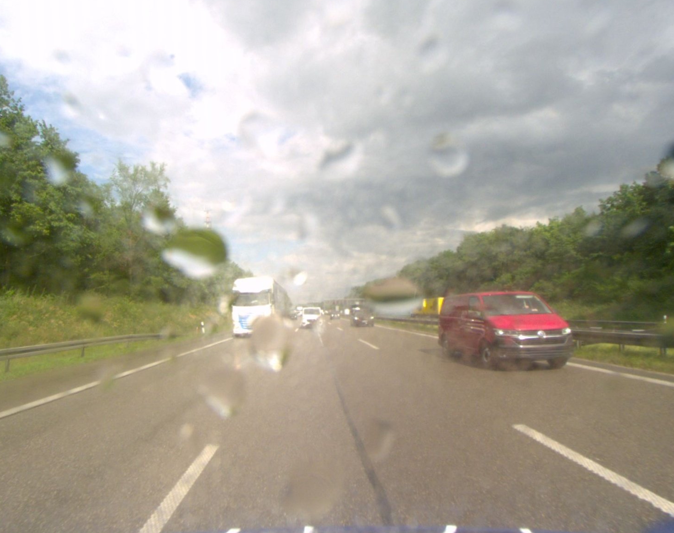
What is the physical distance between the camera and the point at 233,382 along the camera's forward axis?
977 cm

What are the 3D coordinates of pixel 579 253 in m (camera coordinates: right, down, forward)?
(35.34, -1.38, 65.20)

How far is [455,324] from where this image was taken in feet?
40.5

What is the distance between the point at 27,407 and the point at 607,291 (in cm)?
5626

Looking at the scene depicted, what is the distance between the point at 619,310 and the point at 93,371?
1996 inches

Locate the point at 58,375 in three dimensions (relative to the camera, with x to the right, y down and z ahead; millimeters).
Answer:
(-8407, 3272, 11765)

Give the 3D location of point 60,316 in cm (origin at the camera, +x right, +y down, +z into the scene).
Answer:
(-1373, 251, 1973)

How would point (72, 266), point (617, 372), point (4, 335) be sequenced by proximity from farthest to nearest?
point (72, 266), point (4, 335), point (617, 372)

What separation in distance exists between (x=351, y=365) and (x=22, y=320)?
15.2 metres

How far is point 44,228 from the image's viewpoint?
20789mm

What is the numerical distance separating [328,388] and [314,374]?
6.48ft

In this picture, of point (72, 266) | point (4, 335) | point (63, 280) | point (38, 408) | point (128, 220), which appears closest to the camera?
point (38, 408)

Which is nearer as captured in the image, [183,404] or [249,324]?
[183,404]

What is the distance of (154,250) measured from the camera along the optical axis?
45.8m

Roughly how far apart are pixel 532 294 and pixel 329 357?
57.9 metres

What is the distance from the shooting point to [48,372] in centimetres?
1206

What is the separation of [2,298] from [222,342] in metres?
10.5

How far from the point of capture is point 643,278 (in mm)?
50655

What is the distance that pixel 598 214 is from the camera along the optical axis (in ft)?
219

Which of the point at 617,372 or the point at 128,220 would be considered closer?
the point at 617,372

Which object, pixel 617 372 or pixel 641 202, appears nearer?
pixel 617 372

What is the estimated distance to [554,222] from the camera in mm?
80796

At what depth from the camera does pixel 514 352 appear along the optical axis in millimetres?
10601
